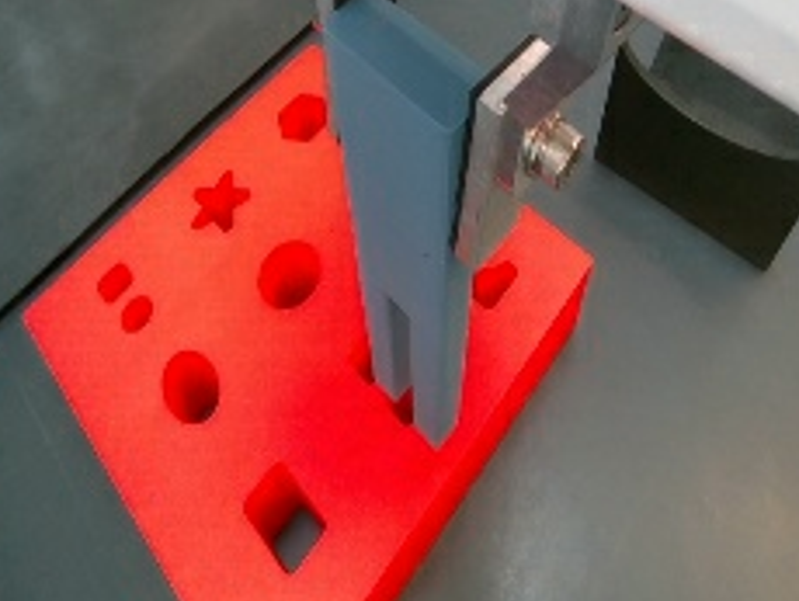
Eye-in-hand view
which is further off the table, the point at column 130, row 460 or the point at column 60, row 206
the point at column 130, row 460
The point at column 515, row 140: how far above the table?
21.2 cm
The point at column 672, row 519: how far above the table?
0.0 cm
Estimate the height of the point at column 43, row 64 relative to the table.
6.9 cm
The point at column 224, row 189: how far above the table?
4.2 cm
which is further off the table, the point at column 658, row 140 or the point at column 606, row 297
the point at column 658, row 140
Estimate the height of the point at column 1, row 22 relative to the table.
9.1 cm
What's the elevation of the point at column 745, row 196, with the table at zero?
3.5 cm
